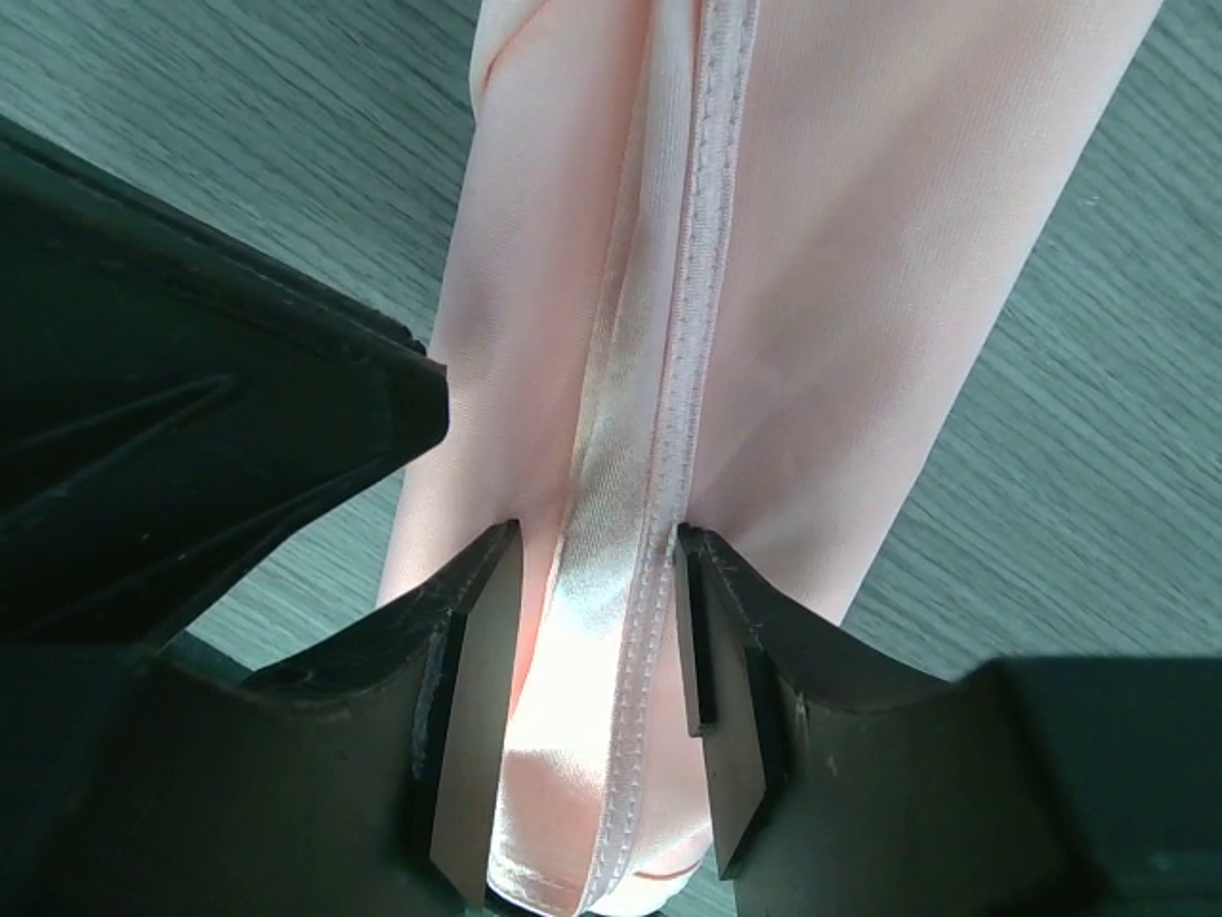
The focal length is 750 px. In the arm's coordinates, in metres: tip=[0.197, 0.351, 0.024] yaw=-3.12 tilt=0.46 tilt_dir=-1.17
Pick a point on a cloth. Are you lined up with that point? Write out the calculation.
Cloth: at (753, 218)
Going straight down, the gripper lands at: (599, 547)
Error right in the picture ≈ 0.025 m
Error up in the picture ≈ 0.063 m
Picture right, in the arm's axes = (cos(yaw), sin(yaw)) = (cos(-3.12), sin(-3.12)) = (-1.000, -0.022)
Picture up, in the arm's axes = (-sin(yaw), cos(yaw)) = (0.022, -1.000)
Move = error right × picture right + error up × picture up = 0.025 × (-1.000, -0.022) + 0.063 × (0.022, -1.000) = (-0.024, -0.064) m
Goal = tip + move = (0.197, 0.351) + (-0.024, -0.064) = (0.173, 0.287) m
Length of the move = √((-0.024)² + (-0.064)²) = 0.068 m
Lined up (within 0.02 m)? 0.068 ≥ 0.02, so no
